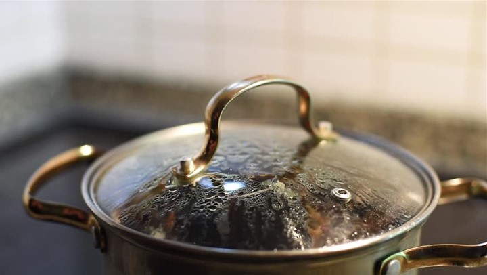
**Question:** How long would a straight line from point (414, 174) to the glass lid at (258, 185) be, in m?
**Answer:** Just about 0.12 m.

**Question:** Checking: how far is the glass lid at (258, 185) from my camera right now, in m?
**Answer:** Looks like 0.56 m.

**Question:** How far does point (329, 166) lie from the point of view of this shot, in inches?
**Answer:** That's 24 in.

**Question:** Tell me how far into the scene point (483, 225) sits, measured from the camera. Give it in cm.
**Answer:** Estimated at 82 cm.

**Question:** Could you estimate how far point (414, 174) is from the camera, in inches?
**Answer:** 25 in.

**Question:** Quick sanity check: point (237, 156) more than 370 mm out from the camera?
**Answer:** yes

